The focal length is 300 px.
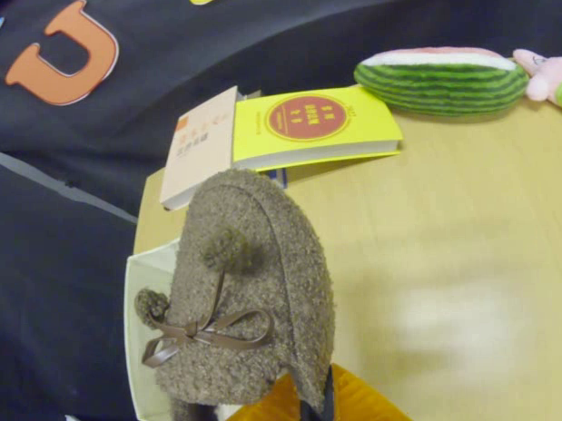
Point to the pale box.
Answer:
(143,328)

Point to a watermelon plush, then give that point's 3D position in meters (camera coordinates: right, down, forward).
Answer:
(441,81), at (0.223, -0.233, 0.356)

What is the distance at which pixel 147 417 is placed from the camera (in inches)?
10.92

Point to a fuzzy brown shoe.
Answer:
[255,301]

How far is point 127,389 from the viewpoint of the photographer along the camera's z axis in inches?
30.83

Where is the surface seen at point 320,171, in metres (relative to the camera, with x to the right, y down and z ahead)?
(0.068, -0.081, 0.518)

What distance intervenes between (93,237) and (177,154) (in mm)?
606

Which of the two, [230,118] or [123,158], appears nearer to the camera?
[230,118]

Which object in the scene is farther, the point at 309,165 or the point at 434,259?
the point at 309,165

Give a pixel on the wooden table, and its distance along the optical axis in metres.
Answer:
(496, 283), 0.302 metres

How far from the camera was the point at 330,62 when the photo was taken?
605 mm

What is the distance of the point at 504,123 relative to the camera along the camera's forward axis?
1.305ft

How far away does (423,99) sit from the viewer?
409 millimetres

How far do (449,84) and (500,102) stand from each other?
0.10 metres

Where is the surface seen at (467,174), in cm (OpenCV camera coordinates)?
(28.0, -7.5, 39.2)

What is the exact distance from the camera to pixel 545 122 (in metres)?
0.36

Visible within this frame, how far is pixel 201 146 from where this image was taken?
553 millimetres

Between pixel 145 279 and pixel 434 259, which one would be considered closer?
pixel 434 259

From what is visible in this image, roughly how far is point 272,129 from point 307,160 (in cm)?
8.8

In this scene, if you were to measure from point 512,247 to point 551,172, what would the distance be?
6.86 inches

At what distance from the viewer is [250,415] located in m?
0.09
